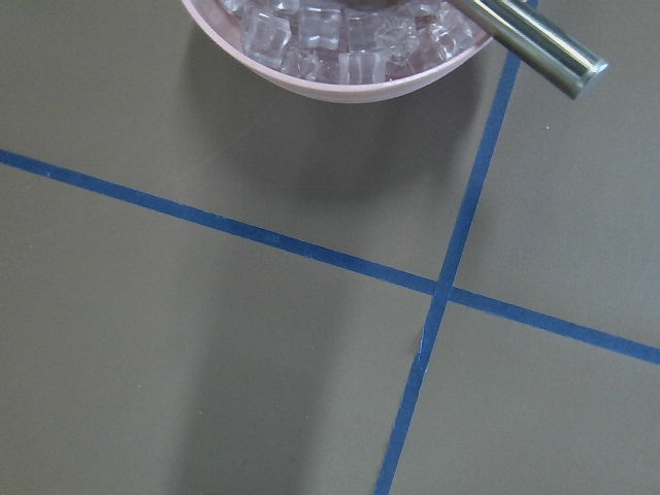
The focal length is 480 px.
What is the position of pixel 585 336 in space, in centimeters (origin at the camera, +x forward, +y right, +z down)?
(31.3, 16.7, 6.0)

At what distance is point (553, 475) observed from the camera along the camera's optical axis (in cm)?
31.1

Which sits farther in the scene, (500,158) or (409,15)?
(500,158)

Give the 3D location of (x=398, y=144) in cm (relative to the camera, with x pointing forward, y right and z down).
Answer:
(32.5, 4.6, -6.9)

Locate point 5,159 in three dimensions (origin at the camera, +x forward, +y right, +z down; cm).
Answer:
(34.3, -23.5, -6.2)

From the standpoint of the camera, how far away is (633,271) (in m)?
0.313

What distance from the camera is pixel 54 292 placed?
0.337 metres

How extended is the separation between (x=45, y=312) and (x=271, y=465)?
191mm

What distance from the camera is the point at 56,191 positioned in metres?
0.339

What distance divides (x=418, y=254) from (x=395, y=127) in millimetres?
88

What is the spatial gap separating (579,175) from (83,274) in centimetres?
34.7

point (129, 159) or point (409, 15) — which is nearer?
point (409, 15)

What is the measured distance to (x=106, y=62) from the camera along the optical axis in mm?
340

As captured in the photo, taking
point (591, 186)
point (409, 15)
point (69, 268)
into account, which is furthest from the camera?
point (69, 268)

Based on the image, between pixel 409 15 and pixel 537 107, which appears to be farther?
pixel 537 107

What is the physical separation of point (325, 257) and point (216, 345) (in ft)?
0.318

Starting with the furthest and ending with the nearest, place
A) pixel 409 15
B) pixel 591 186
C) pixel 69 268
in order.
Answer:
pixel 69 268
pixel 591 186
pixel 409 15

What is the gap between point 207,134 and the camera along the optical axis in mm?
334

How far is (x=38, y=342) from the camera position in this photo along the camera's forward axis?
13.23 inches

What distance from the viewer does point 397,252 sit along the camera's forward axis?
32.2cm

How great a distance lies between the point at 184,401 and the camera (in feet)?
1.077

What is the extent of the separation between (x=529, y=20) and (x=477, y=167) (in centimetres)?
12.3

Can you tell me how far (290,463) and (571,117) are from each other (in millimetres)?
300
